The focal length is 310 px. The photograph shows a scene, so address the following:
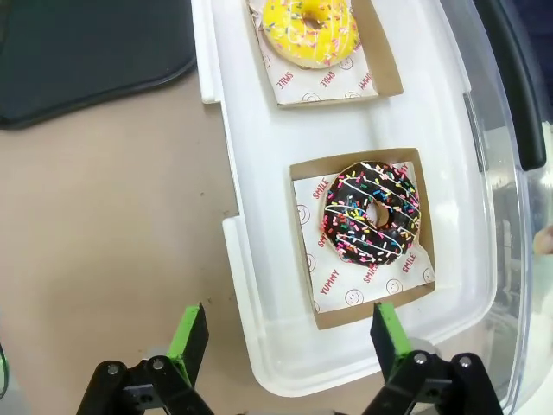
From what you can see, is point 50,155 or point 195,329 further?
point 50,155

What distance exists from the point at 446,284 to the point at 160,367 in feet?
0.886

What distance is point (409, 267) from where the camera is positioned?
24.8cm

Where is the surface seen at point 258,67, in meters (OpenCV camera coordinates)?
(-0.011, -0.129, 0.250)

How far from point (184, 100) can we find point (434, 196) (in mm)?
242

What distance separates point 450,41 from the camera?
10.52 inches

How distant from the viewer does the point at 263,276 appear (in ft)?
0.860

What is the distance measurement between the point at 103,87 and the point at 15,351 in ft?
1.031

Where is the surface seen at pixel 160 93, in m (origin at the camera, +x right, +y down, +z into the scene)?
(-0.100, -0.111, 0.258)

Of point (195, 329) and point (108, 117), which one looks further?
point (108, 117)

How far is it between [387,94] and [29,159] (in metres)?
0.353

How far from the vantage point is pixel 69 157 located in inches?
10.10

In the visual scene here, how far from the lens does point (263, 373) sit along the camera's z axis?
0.260 m

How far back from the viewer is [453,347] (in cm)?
28.1

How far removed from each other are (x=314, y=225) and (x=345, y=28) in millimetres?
172

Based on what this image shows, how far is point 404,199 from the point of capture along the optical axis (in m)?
0.233

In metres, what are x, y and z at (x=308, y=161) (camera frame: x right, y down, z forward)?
(0.030, -0.044, 0.243)

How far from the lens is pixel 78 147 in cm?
25.6

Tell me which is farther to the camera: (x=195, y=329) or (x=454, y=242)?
(x=454, y=242)

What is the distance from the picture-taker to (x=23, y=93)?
0.820 ft

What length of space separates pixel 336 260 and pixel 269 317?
0.078 meters
